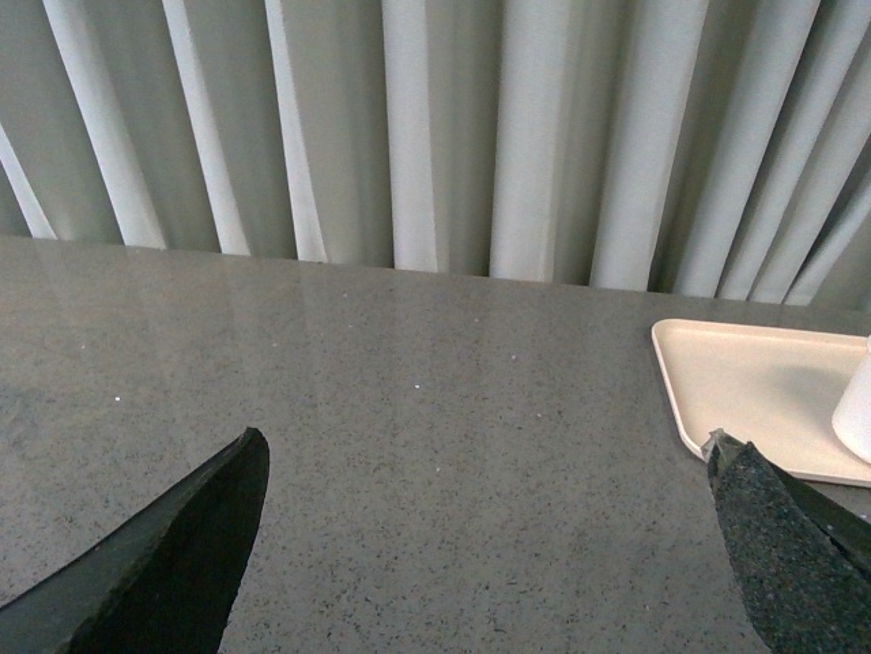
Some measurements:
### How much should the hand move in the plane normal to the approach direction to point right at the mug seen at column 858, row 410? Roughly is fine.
The in-plane displacement from the gripper axis to the mug seen at column 858, row 410 amounts to 31 cm to the right and 18 cm down.

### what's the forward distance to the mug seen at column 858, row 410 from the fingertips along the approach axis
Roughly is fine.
Counting only the direction the gripper points, the mug seen at column 858, row 410 is ahead of the jaw tips by 24 cm.

